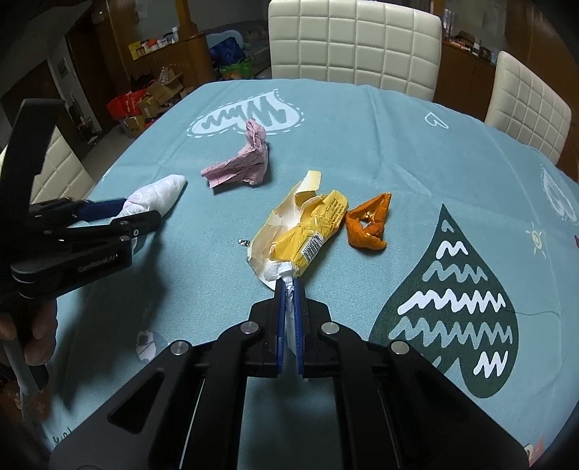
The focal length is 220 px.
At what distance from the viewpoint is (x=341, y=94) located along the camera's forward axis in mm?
311

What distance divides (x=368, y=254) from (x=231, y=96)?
0.356m

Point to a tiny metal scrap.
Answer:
(243, 242)

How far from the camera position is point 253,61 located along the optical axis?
6.767 feet

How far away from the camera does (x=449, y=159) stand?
0.694ft

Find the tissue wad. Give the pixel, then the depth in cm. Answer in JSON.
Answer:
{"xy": [159, 193], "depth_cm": 17.6}

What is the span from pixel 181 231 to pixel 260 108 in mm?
224

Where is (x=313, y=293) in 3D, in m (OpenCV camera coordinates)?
(0.016, 0.040, 0.142)

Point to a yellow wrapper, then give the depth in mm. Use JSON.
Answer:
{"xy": [308, 231], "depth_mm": 140}

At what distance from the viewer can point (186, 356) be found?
0.199 feet

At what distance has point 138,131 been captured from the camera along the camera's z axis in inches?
70.56

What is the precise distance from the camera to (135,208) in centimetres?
16.1

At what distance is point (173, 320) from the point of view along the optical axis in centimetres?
13.5

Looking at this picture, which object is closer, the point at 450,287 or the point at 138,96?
the point at 450,287

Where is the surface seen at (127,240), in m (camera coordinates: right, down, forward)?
(-0.100, 0.005, 0.112)

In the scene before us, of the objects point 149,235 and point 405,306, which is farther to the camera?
point 149,235

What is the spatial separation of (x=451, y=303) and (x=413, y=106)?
327 mm

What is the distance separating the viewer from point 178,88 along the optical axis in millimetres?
1615

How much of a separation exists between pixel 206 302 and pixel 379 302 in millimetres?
117

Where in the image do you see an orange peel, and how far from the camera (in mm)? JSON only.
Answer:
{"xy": [369, 224], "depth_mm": 156}

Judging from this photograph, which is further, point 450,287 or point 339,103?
point 339,103
